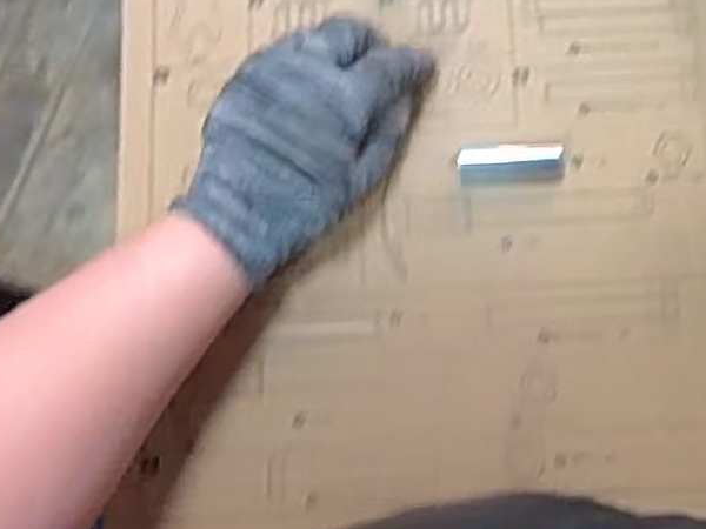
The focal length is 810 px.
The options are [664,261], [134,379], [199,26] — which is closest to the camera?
[134,379]

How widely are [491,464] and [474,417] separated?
22mm

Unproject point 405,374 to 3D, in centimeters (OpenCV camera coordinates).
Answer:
(2.7, 5.1, 39.4)

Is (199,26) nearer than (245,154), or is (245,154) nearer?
(245,154)

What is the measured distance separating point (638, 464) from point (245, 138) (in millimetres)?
231

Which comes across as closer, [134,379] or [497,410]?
[134,379]

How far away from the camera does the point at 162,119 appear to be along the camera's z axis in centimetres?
41.9

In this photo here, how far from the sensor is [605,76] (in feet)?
1.266

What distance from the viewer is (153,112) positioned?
420 mm

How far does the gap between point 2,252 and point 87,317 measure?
0.129m

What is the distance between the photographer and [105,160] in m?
0.432

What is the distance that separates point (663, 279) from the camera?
0.373m

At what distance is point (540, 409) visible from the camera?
0.381 metres

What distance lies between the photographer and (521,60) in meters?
0.393

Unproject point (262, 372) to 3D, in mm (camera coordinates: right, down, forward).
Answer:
(-38, 48, 405)

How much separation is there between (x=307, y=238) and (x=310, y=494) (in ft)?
0.389

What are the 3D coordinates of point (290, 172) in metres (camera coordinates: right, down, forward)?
(-0.024, -0.040, 0.353)

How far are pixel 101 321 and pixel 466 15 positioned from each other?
0.714 feet

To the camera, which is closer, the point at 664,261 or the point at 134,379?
the point at 134,379

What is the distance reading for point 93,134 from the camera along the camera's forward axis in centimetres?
43.5

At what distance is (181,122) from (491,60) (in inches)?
6.13

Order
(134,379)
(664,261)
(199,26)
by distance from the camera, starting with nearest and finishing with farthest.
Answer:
1. (134,379)
2. (664,261)
3. (199,26)

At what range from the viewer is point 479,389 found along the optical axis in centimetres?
38.6
